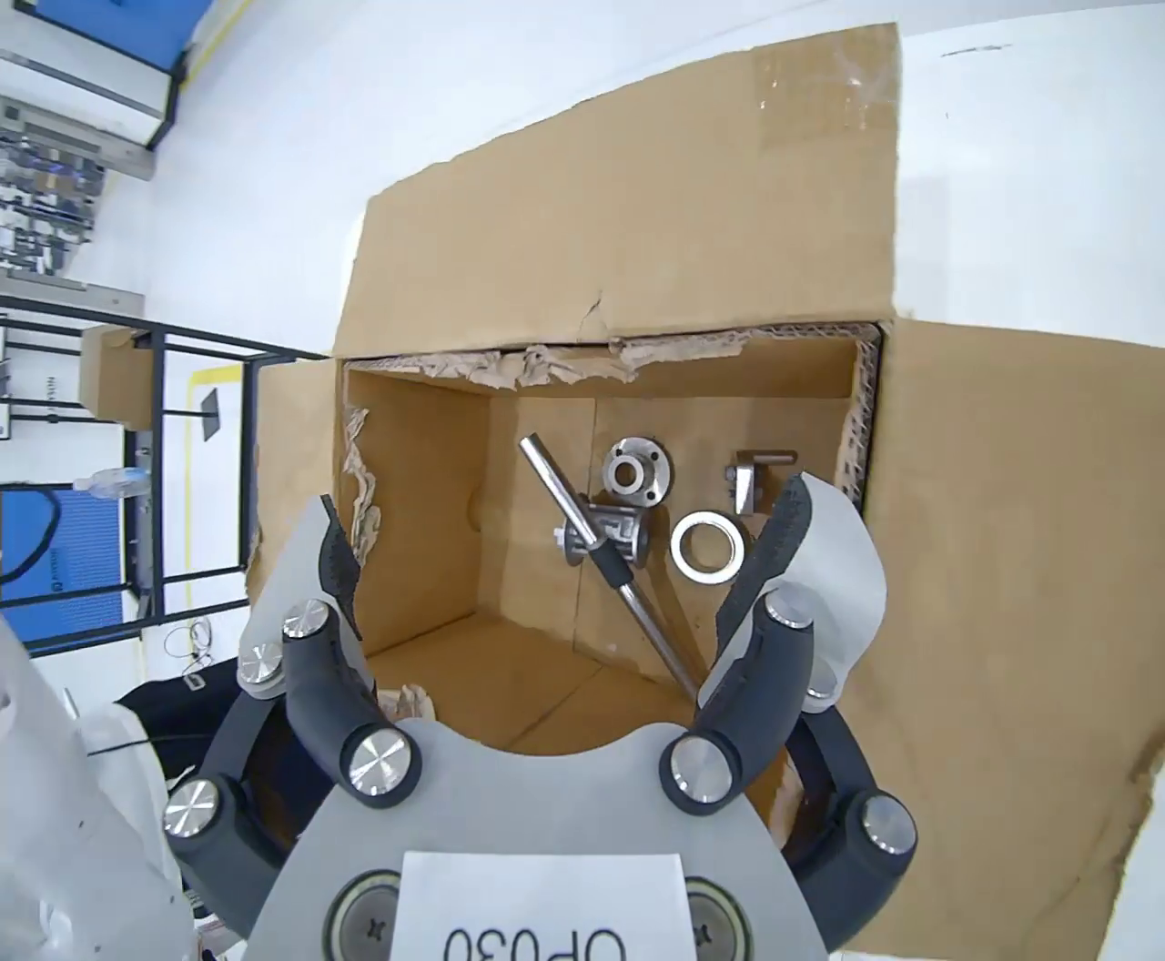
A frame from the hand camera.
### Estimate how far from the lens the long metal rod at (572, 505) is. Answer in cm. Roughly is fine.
30 cm

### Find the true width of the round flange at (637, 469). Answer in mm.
52 mm

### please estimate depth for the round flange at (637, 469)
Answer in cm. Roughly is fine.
33 cm

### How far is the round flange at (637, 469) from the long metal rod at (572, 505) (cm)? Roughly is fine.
6 cm

